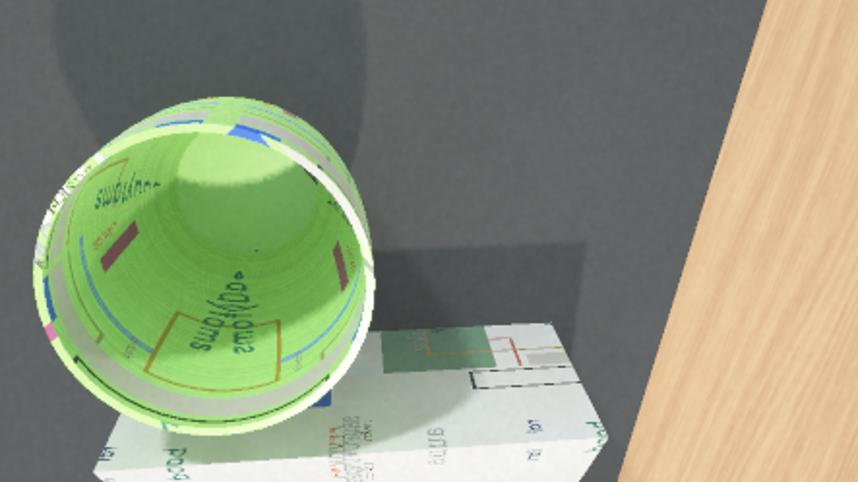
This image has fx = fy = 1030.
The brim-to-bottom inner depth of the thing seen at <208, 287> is 11 centimetres.
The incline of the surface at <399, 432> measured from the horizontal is 90°.
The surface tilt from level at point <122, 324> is 86°.
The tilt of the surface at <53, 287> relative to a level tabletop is 89°.
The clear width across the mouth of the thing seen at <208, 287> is 8 centimetres.
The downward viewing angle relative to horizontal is 73°.
